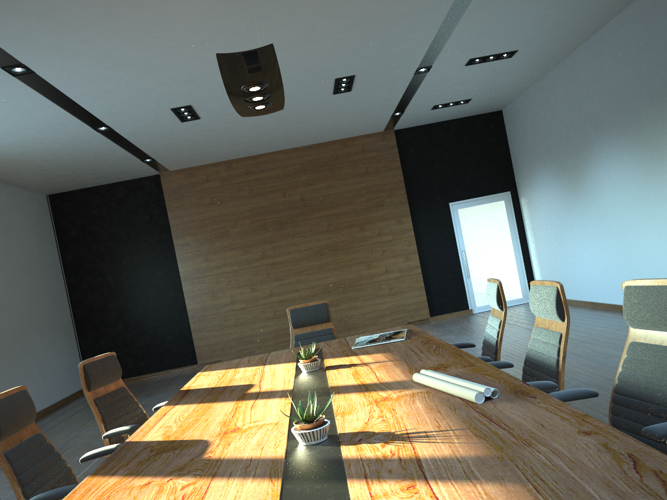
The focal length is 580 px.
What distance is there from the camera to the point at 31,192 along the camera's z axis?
10.1 metres

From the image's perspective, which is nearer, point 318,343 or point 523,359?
point 318,343

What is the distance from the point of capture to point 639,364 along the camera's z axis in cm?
236

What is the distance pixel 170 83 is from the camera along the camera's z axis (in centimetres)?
628

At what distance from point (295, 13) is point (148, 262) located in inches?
263

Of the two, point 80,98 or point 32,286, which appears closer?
point 80,98

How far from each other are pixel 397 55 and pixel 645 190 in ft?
11.3

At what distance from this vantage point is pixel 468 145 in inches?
432

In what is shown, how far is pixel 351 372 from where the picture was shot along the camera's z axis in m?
3.33

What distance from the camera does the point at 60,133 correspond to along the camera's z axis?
7.25 m

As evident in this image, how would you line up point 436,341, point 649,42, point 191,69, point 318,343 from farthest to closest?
point 649,42 → point 191,69 → point 318,343 → point 436,341

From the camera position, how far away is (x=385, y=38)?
20.4 feet

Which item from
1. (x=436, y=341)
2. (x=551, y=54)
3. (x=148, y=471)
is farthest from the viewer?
(x=551, y=54)

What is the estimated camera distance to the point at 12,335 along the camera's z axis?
8498 millimetres

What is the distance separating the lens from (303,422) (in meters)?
2.10

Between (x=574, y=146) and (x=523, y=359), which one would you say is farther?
(x=574, y=146)

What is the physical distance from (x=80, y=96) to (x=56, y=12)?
1878 millimetres

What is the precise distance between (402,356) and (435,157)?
809 cm

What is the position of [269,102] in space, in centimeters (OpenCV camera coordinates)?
(-41, -113, 373)

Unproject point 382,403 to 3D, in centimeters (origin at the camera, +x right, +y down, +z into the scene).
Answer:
(21, 55, 247)

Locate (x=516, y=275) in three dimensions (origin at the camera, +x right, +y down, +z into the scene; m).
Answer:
(3.52, -0.03, 11.08)

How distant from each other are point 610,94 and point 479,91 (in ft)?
7.60

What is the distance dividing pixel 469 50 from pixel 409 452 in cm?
647
